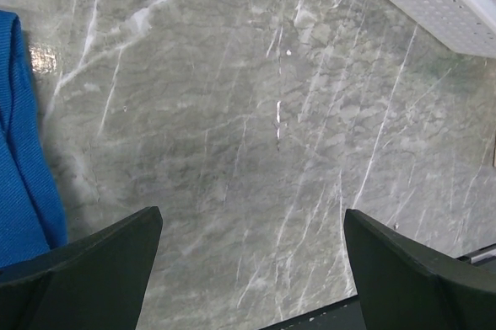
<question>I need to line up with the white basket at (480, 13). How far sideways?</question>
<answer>16.4 centimetres right</answer>
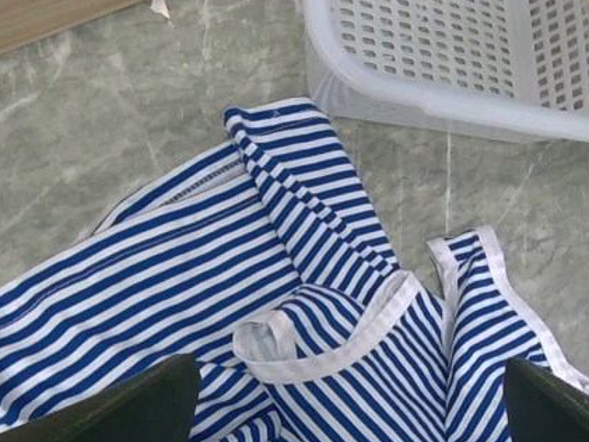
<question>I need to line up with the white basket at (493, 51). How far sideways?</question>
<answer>10.0 centimetres right</answer>
